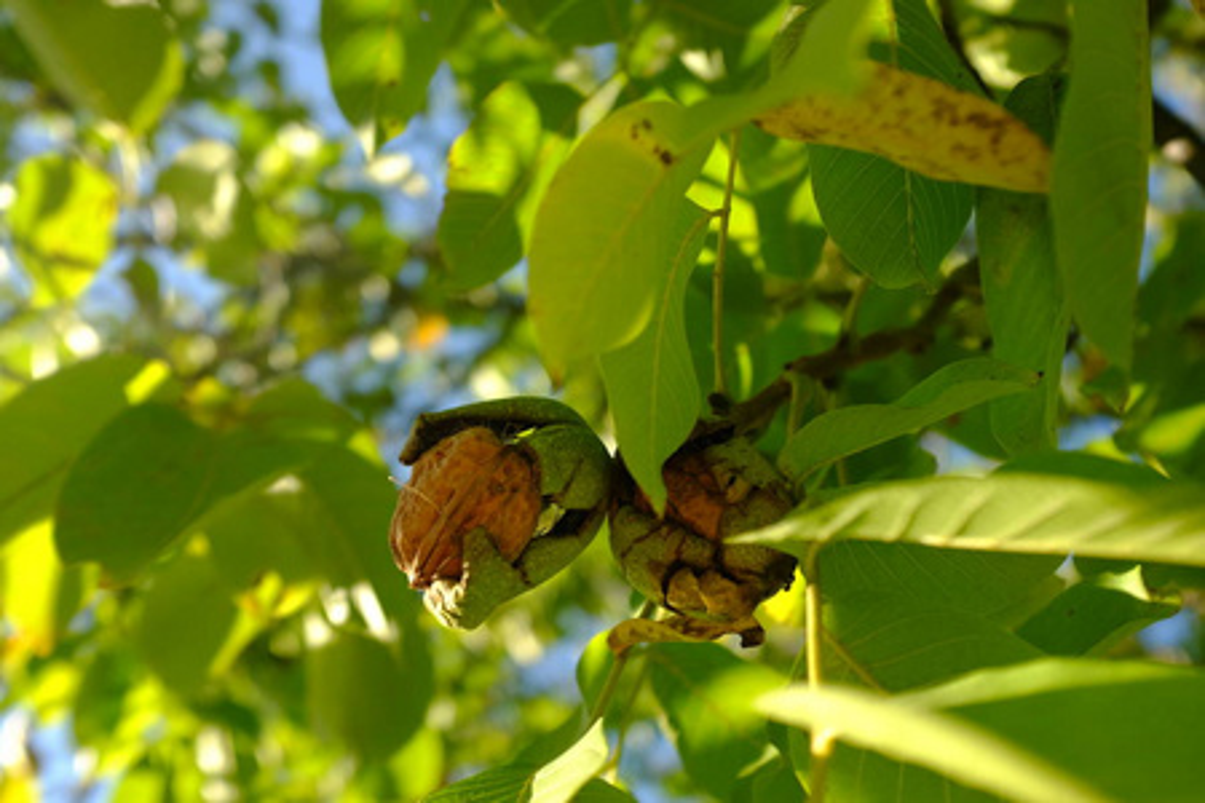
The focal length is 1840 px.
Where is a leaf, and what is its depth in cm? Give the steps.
Position in the image: (1024, 290)
Endpoints: (1024, 81), (1026, 451)
Apparent span = √((1026 − 1024)² + (451 − 81)²) = 370 px
Actual span ≈ 8.0 cm
Distance from the camera = focal length × actual span ÷ apparent span = 1840 × 8.0 ÷ 370 = 39.8 cm
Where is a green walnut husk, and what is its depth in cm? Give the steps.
Position in the image: (496, 501)
Endpoints: (419, 587), (577, 416)
Apparent span = √((577 − 419)² + (587 − 416)²) = 233 px
Actual span ≈ 5.1 cm
Distance from the camera = focal length × actual span ÷ apparent span = 1840 × 5.1 ÷ 233 = 40.3 cm
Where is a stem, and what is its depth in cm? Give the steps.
Position in the image: (718, 266)
Endpoints: (716, 392), (732, 132)
Apparent span = √((732 − 716)² + (392 − 132)²) = 260 px
Actual span ≈ 6.3 cm
Distance from the camera = focal length × actual span ÷ apparent span = 1840 × 6.3 ÷ 260 = 44.6 cm
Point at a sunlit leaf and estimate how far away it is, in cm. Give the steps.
Position in the image: (657, 370)
Endpoints: (652, 501), (692, 204)
Apparent span = √((692 − 652)² + (501 − 204)²) = 300 px
Actual span ≈ 6.3 cm
Distance from the camera = focal length × actual span ÷ apparent span = 1840 × 6.3 ÷ 300 = 38.6 cm
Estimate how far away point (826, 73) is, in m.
0.301
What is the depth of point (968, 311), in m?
0.558
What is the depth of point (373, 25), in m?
0.516
